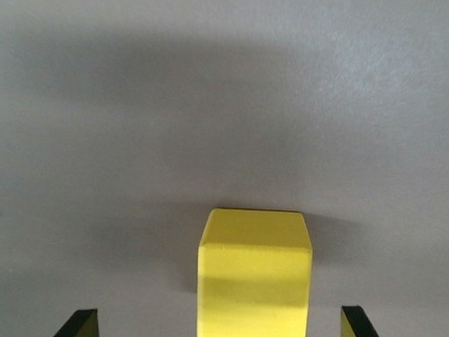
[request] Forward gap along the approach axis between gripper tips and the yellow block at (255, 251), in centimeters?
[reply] about 1.8 centimeters
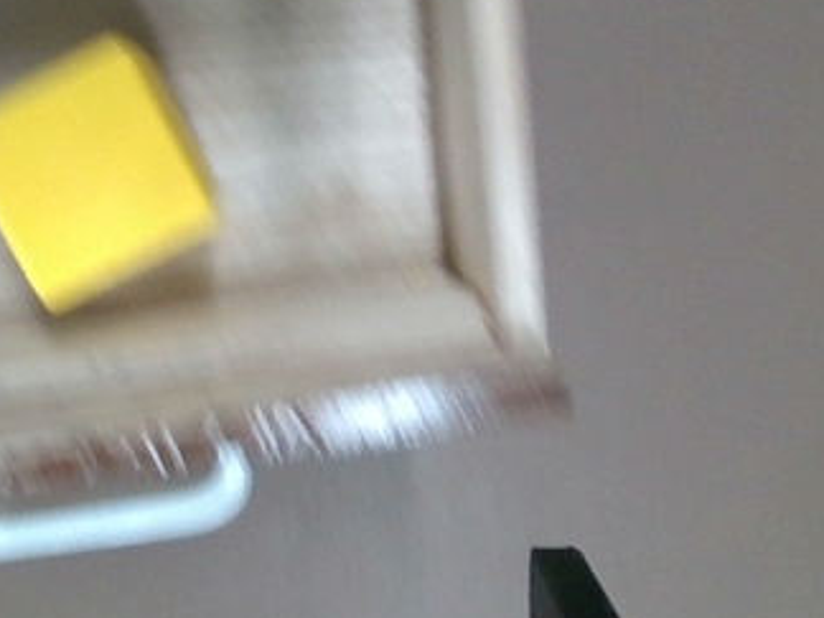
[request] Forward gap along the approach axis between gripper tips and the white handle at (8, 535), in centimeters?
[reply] about 10.2 centimeters
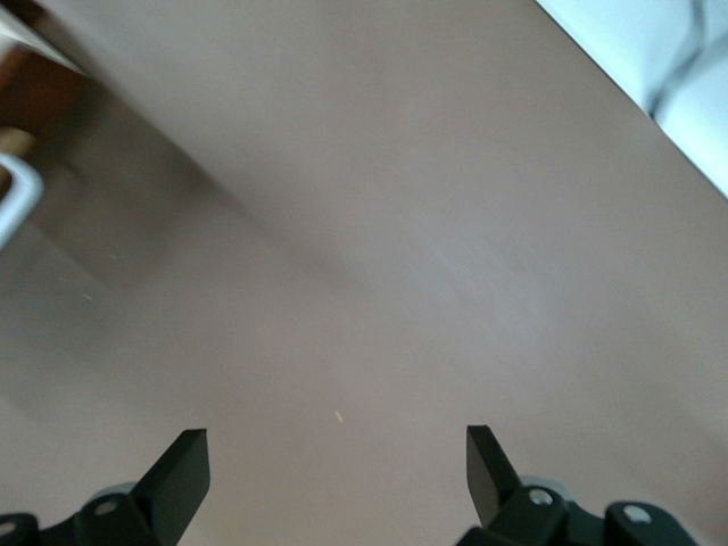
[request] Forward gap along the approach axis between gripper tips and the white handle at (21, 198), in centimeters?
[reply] about 18.5 centimeters
